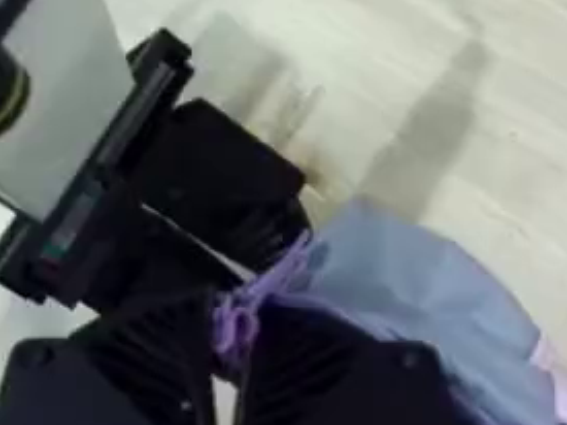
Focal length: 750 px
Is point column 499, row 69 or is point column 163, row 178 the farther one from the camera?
Farther: point column 499, row 69
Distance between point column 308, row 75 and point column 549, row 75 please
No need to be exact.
Around 12cm.
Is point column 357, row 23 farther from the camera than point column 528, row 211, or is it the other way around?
Point column 357, row 23 is deeper.
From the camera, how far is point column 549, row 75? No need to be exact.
37cm, roughly.
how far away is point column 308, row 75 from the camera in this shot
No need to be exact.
The camera is 41cm from point column 308, row 75.
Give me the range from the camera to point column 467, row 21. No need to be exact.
The depth is 39cm.
